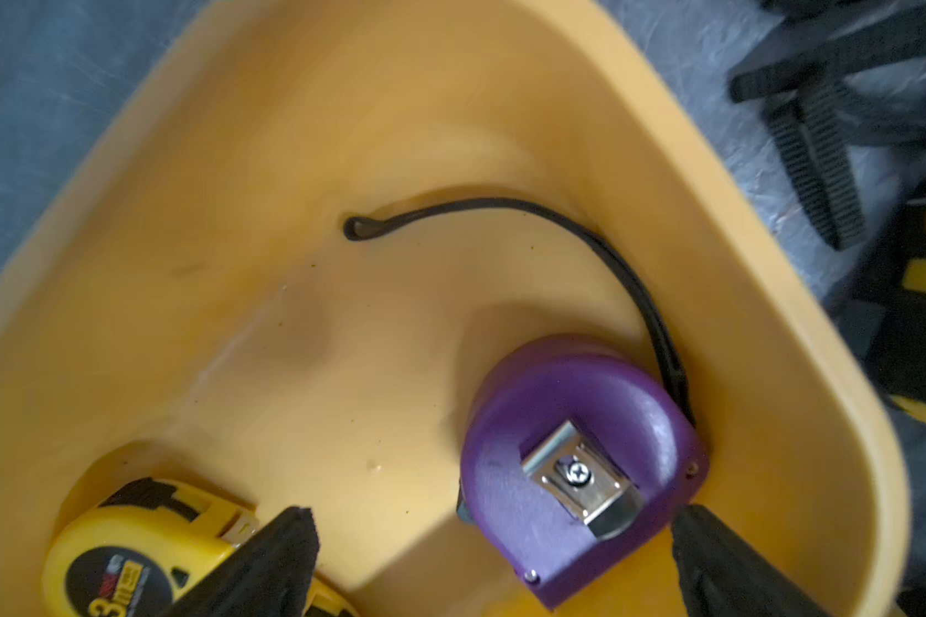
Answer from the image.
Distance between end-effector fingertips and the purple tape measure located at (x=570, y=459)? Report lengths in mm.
29mm.
